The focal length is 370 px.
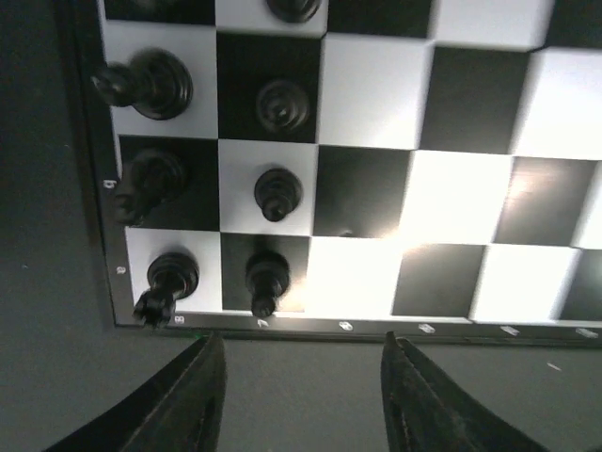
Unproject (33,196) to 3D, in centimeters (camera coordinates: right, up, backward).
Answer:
(-10.2, 1.2, -13.8)

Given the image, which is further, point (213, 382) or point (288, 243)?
point (288, 243)

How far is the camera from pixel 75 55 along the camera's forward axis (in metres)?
0.11

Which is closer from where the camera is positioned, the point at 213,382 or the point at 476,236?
the point at 213,382

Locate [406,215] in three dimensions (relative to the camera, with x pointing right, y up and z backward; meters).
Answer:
(0.036, 0.005, -0.126)

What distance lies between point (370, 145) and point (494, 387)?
0.437 ft

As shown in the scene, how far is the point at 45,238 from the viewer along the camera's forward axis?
144mm

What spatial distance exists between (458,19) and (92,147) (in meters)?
0.12

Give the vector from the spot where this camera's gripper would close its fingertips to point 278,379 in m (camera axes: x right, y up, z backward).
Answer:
(-0.011, -0.036, -0.073)

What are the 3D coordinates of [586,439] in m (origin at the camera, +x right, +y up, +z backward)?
(0.142, -0.105, -0.183)

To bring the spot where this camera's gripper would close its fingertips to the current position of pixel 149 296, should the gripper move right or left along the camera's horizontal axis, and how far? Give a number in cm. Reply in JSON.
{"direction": "left", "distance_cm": 4.6}

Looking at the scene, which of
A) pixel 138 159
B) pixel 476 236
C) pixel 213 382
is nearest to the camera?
pixel 213 382

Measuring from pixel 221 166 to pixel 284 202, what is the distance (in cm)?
2.5

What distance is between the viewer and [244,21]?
0.10 meters

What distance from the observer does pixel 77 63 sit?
108 mm

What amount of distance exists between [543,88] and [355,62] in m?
0.06

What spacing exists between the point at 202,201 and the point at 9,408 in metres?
0.15

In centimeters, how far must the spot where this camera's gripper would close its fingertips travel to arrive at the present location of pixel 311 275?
4.1

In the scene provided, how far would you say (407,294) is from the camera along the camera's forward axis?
137mm

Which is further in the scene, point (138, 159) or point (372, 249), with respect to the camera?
point (372, 249)

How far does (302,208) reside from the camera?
125mm

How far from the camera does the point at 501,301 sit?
0.14m

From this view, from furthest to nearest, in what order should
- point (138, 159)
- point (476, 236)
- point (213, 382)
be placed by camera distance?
point (476, 236)
point (138, 159)
point (213, 382)

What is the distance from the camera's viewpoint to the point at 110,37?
106 millimetres

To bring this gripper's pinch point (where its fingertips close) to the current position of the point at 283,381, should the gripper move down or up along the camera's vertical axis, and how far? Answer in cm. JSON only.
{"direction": "down", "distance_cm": 3.7}

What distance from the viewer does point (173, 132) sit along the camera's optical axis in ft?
0.38
